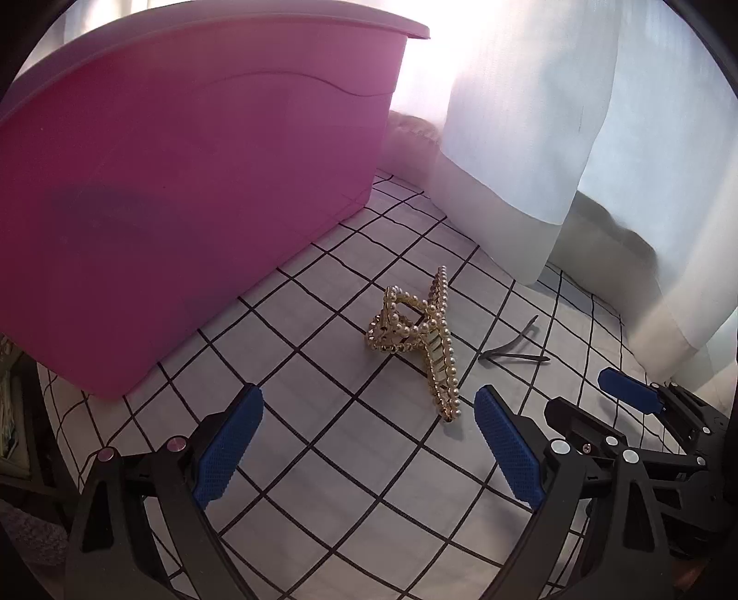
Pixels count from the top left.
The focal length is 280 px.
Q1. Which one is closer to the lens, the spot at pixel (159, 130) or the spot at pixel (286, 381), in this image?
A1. the spot at pixel (159, 130)

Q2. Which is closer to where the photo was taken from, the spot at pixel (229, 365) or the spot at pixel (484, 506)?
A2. the spot at pixel (484, 506)

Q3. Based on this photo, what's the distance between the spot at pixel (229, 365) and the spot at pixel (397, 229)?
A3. ~18.5cm

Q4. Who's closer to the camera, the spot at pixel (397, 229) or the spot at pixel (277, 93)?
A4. the spot at pixel (277, 93)

